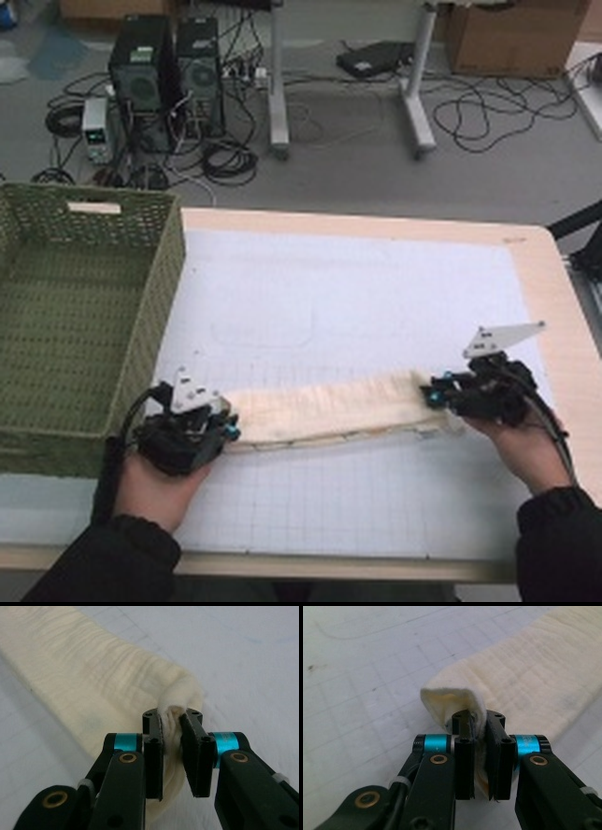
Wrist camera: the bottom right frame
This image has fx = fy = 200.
> What's the camera depth reading for the cloth @ <548, 671>?
(A) 153 millimeters
(B) 215 millimeters
(A) 153 millimeters
> What's the camera depth reading for the surface at <490, 713>?
(A) 101 millimeters
(B) 192 millimeters
(A) 101 millimeters
> What's the camera depth reading for the surface at <480, 668>?
(A) 137 millimeters
(B) 278 millimeters
(A) 137 millimeters
> What's the camera depth reading for the surface at <549, 640>?
(A) 245 millimeters
(B) 172 millimeters
(C) 120 millimeters
(D) 84 millimeters
(B) 172 millimeters
> What's the camera depth reading for the surface at <329, 615>?
(A) 376 millimeters
(B) 182 millimeters
(B) 182 millimeters
> What's the camera depth reading for the surface at <541, 710>?
(A) 73 millimeters
(B) 42 millimeters
(C) 128 millimeters
(D) 224 millimeters
(C) 128 millimeters
